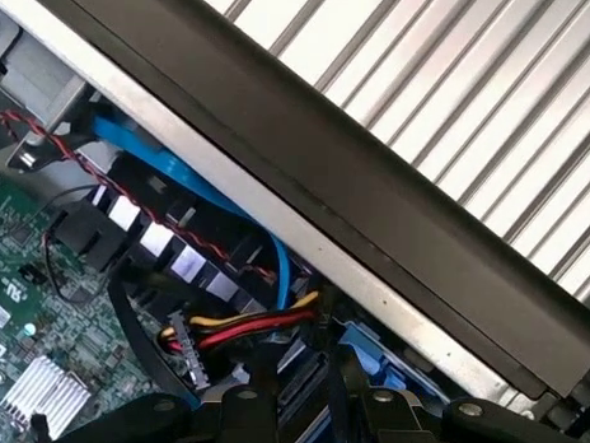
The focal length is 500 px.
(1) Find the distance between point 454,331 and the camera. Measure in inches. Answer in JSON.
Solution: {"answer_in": 6.8}
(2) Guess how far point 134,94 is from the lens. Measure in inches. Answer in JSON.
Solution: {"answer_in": 6.8}
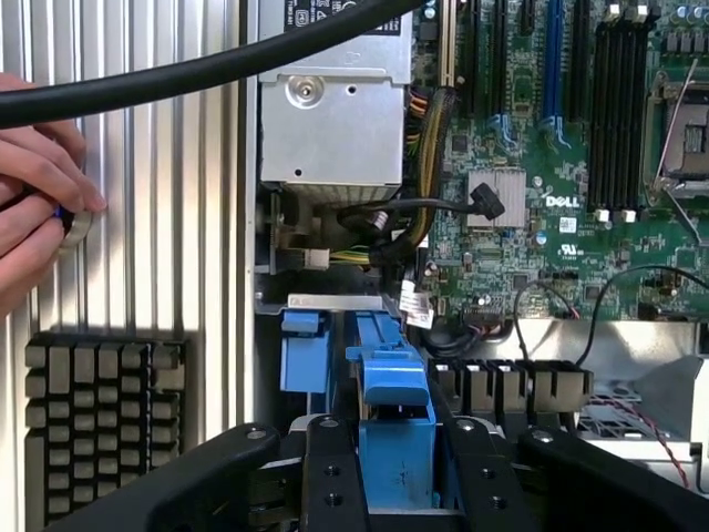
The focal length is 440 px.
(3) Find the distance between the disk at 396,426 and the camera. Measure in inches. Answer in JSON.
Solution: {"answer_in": 4.4}
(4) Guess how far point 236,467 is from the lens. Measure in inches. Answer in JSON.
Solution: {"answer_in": 3.6}
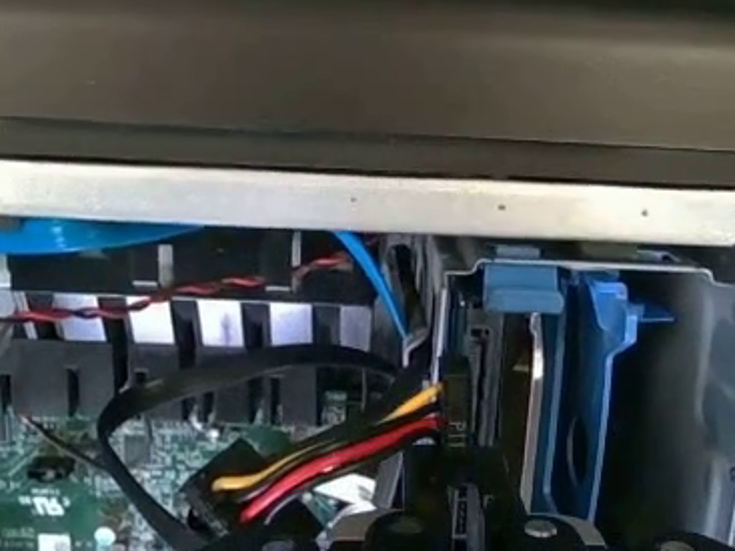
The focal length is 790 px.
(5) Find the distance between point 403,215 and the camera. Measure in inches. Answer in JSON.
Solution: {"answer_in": 6.0}
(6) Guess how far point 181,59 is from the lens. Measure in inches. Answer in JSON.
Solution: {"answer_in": 5.7}
